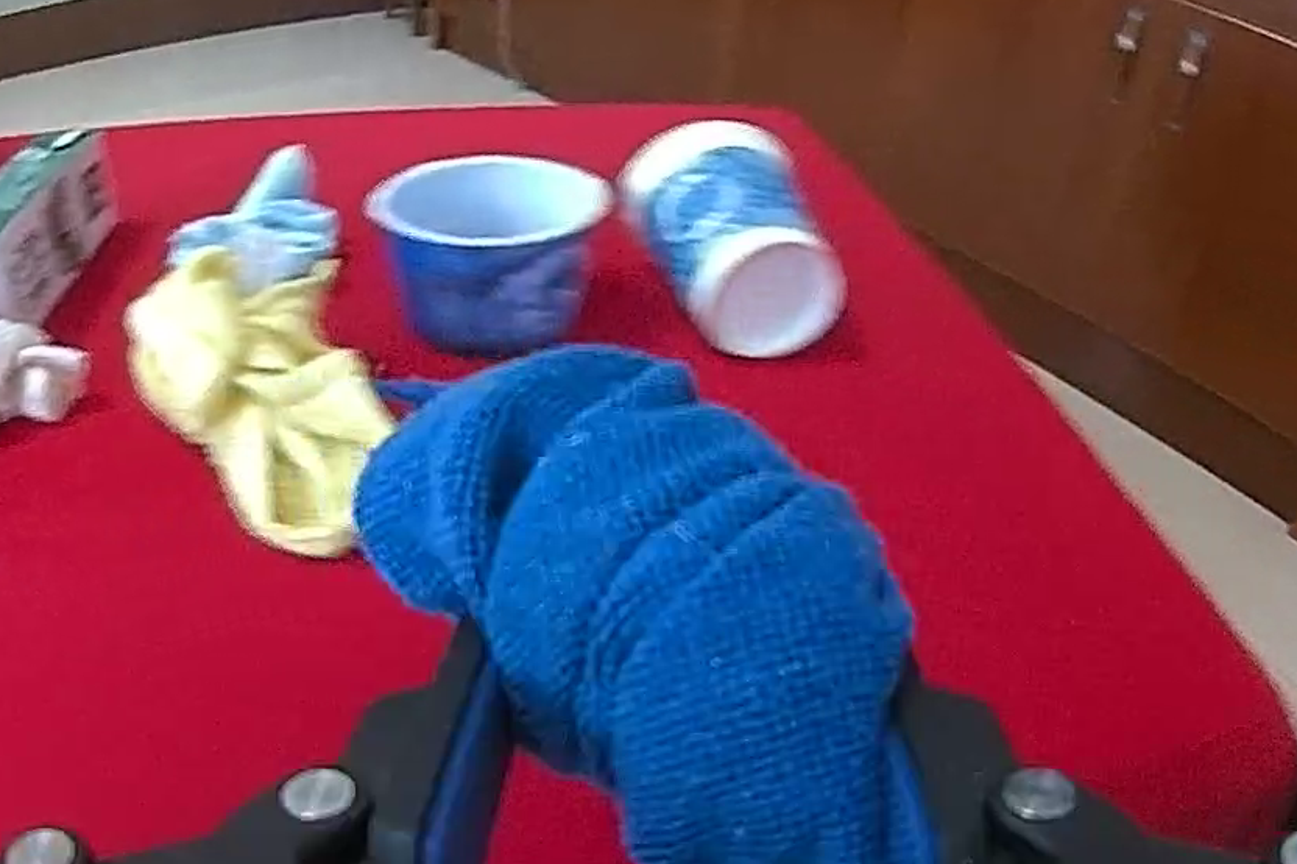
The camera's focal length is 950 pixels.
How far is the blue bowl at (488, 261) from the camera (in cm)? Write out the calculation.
True size ≈ 7.3 cm
Edge pixels: (388, 257), (590, 257)
Apparent size = 590 - 388 = 202 px
Distance = focal length · true size / apparent size = 950 · 7.3 / 202 = 34.3 cm
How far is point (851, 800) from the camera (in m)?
0.084
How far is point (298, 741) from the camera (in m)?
0.202
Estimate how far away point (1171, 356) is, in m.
1.114
